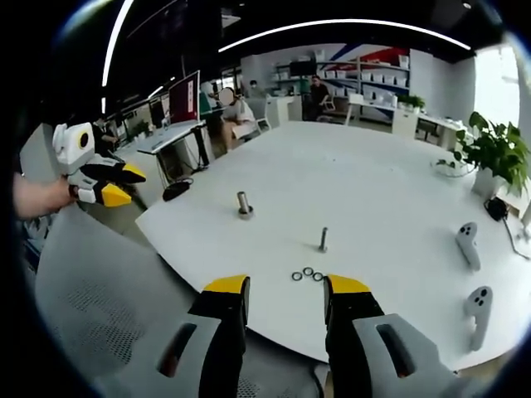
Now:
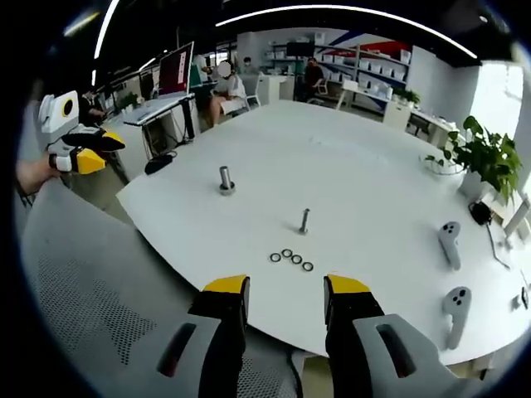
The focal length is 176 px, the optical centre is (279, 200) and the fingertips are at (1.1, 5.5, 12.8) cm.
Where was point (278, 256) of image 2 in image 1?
[299, 274]
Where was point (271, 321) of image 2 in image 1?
[289, 334]
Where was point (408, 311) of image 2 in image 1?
[426, 318]
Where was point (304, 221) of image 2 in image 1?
[322, 240]
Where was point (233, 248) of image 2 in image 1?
[254, 269]
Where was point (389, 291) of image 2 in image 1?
[407, 300]
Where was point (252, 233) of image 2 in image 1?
[273, 254]
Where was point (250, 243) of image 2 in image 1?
[271, 263]
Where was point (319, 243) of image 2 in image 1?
[339, 258]
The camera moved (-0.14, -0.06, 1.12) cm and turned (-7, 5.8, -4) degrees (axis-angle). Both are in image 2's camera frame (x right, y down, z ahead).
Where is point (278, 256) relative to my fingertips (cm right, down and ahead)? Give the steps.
Match in image 1: (299, 274)
Lens distortion: small
With the camera's turn undone = (299, 274) rotated by (7, -5.8, 4) degrees = (276, 250)
Shift in y = 250 − 256 = -6 px, too small to triangulate
Estimated depth ≈ 28.6 cm
Right of the camera ≈ -0.3 cm
Down from the camera ≈ 9.4 cm
From the fingertips = (right, down, depth) − fingertips = (-0.3, 9.4, 28.6) − (1.1, 5.5, 12.8) = (-1.4, 3.9, 15.8) cm
Would closing now pinch that exact spot? no
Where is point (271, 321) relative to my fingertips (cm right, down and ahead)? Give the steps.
Match in image 1: (289, 334)
Lens distortion: too large to triangulate
Estimated depth ≈ 20.5 cm
Right of the camera ≈ -1.1 cm
Down from the camera ≈ 17.1 cm
From the fingertips = (right, down, depth) − fingertips = (-1.1, 17.1, 20.5) − (1.1, 5.5, 12.8) = (-2.2, 11.6, 7.7) cm
Would closing now pinch that exact spot? no
